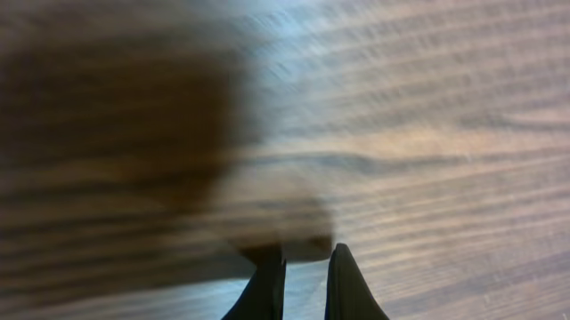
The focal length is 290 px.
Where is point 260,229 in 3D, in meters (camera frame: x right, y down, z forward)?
(-0.008, 0.022, 0.092)

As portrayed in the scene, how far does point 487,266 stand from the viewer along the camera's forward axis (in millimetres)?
127

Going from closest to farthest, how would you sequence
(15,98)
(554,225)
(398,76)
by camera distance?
(15,98)
(398,76)
(554,225)

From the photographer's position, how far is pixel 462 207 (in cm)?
11.3

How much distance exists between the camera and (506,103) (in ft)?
0.342

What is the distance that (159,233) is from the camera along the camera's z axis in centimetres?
8.4

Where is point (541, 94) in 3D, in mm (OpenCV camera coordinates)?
(96, -25, 107)

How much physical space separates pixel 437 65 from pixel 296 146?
0.174ft

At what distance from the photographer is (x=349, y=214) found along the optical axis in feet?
0.327

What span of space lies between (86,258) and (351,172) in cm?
8.2

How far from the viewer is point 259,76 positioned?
0.079 meters

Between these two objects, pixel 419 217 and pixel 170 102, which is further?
pixel 419 217

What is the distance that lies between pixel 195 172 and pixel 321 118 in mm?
40

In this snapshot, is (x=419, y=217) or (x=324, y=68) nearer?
(x=324, y=68)

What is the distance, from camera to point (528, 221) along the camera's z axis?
12.6 cm

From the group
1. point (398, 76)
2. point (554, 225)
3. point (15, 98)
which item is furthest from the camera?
point (554, 225)

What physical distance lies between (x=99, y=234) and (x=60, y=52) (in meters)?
0.047

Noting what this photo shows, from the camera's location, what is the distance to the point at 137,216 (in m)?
0.081

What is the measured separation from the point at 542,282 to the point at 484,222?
6.1cm

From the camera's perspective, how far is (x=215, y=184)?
0.084 metres

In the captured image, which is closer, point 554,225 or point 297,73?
point 297,73

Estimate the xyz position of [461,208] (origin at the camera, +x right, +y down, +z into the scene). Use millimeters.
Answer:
(69, 19, 113)

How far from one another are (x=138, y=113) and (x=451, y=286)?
138 millimetres
